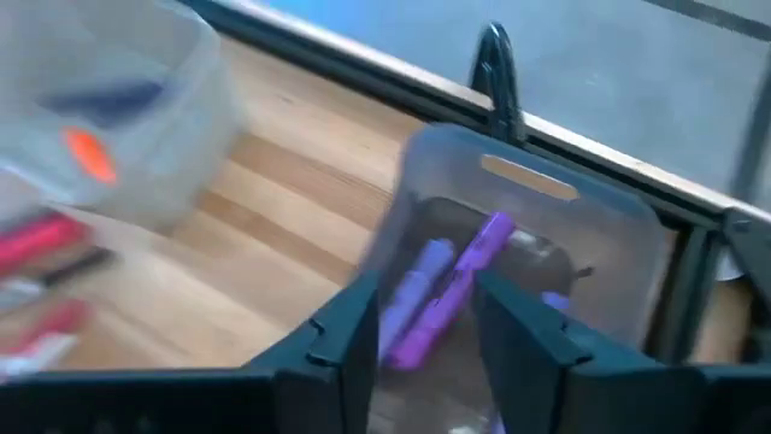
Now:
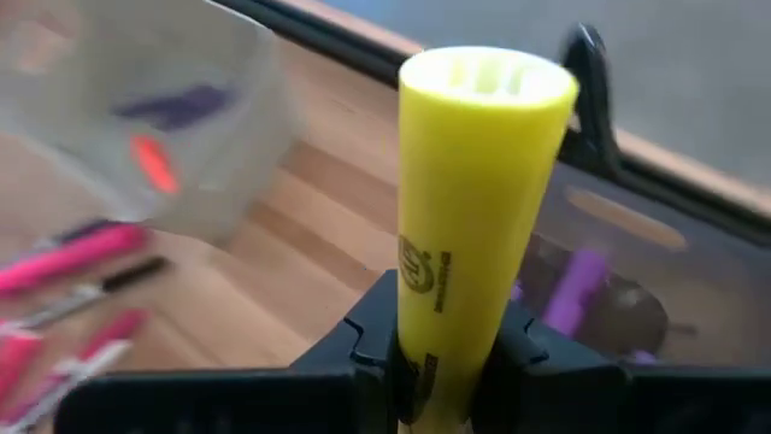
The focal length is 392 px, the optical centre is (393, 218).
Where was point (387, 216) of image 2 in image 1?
[330, 196]
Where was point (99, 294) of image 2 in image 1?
[38, 289]
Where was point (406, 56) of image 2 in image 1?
[341, 51]
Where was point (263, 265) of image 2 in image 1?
[212, 249]
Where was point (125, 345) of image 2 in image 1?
[70, 338]
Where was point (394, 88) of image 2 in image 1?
[331, 81]
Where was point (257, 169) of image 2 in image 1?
[202, 156]
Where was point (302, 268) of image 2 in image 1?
[252, 249]
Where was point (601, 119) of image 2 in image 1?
[510, 101]
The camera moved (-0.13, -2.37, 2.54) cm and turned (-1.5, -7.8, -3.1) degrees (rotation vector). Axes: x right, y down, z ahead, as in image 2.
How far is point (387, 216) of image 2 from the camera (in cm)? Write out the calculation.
Same point in image 1: (330, 196)
Lens distortion: small
With the camera's turn undone = (330, 196) rotated by (1.5, 7.8, 3.1) degrees = (385, 184)
Parallax in y = 184 - 216 = -32 px
Pixels from centre = 184 - 218 = -34 px
Depth = (focal length · move down - pixels from centre · move ahead) / parallax = (392 · (-2.37) - (-34) · 2.54) / (-32) = (-929.04 - (-86.36)) / (-32) = -842.68 / (-32) = 26.3 cm
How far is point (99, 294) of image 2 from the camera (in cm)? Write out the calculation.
Same point in image 1: (38, 289)
Lens distortion: small
With the camera's turn undone = (38, 289) rotated by (1.5, 7.8, 3.1) degrees = (123, 256)
Parallax in y = 256 - 294 = -38 px
Pixels from centre = 256 - 218 = 38 px
Depth = (focal length · move down - pixels from centre · move ahead) / parallax = (392 · (-2.37) - 38 · 2.54) / (-38) = (-929.04 - 96.52) / (-38) = -1025.56 / (-38) = 27.0 cm
